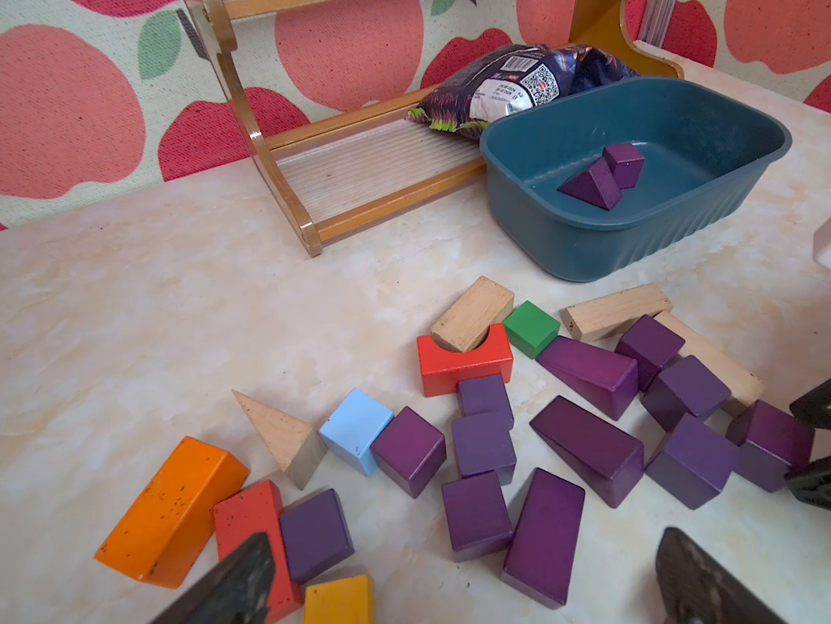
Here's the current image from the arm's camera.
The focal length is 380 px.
### In 3D, how far are the fingertips from the yellow block seen at [340, 613]?
A: 7.3 cm
B: 27.4 cm
C: 17.6 cm
D: 11.3 cm
D

### In 3D, how far are the fingertips from the red block seen at [246, 514]?
A: 2.0 cm
B: 7.8 cm
C: 15.2 cm
D: 4.0 cm
C

### In 3D, how far are the fingertips from the light blue block seen at [359, 417]?
A: 3.5 cm
B: 12.7 cm
C: 5.4 cm
D: 8.3 cm
B

### In 3D, how far are the fingertips from the green cube?
A: 33.4 cm
B: 18.3 cm
B

### In 3D, how far are the fingertips from the orange block seen at [152, 547]?
A: 5.7 cm
B: 16.8 cm
C: 28.9 cm
D: 9.8 cm
B

